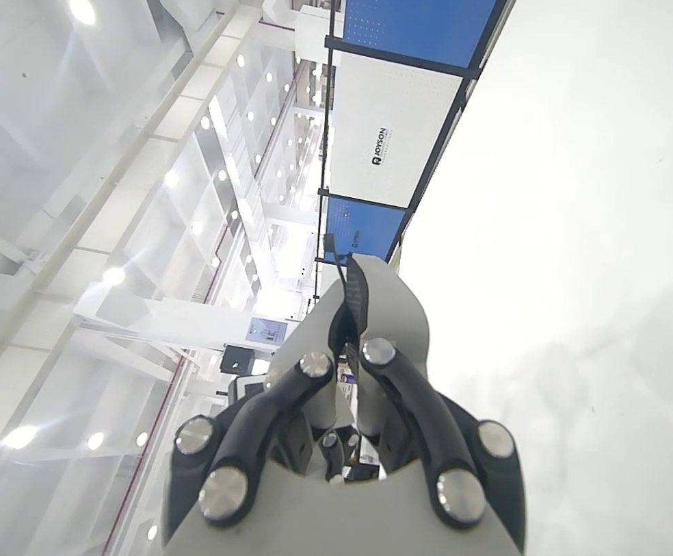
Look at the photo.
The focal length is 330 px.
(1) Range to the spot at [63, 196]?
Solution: 361 cm
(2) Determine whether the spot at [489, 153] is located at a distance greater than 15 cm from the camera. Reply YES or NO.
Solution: YES
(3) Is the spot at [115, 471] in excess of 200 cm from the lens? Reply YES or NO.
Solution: YES
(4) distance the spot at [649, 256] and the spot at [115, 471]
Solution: 608 cm
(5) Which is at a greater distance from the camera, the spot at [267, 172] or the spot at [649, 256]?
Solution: the spot at [267, 172]
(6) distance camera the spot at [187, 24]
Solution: 475 cm
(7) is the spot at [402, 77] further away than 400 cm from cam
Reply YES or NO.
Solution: NO
